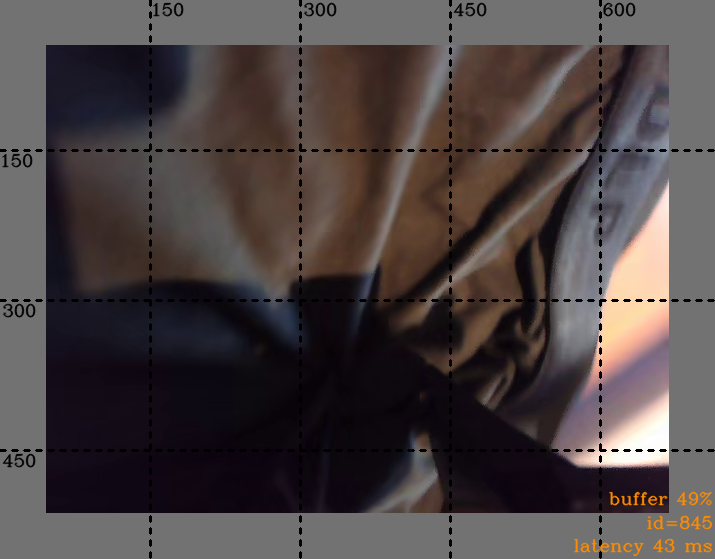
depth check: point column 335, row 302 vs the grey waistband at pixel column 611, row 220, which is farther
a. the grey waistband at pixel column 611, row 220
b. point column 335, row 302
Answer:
a. the grey waistband at pixel column 611, row 220
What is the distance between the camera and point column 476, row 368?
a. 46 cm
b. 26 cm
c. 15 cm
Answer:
c. 15 cm
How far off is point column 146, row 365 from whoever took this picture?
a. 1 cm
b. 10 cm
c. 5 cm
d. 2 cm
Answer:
b. 10 cm
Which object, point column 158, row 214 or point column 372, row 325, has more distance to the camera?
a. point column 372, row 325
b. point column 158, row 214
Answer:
a. point column 372, row 325
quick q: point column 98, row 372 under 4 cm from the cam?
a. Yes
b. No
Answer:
b. No
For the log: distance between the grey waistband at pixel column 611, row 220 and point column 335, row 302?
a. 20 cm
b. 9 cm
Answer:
b. 9 cm
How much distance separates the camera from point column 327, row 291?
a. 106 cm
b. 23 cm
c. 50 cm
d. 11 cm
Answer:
d. 11 cm
